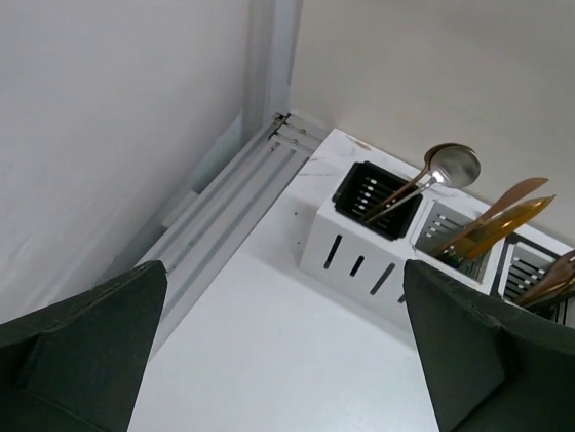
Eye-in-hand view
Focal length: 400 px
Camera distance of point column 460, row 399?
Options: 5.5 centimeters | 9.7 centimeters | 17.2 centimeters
9.7 centimeters
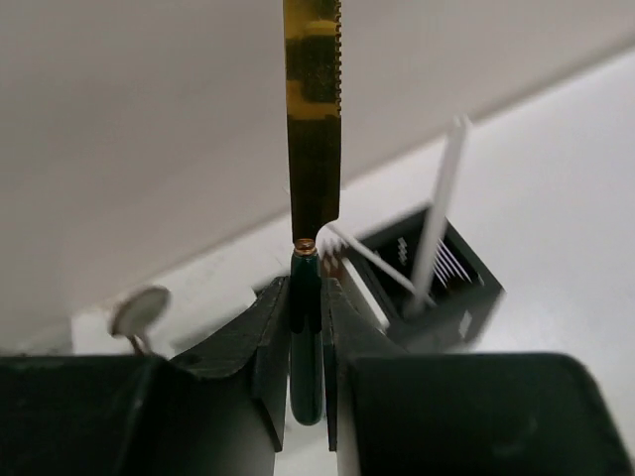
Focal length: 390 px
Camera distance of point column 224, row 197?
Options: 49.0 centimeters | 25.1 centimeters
49.0 centimeters
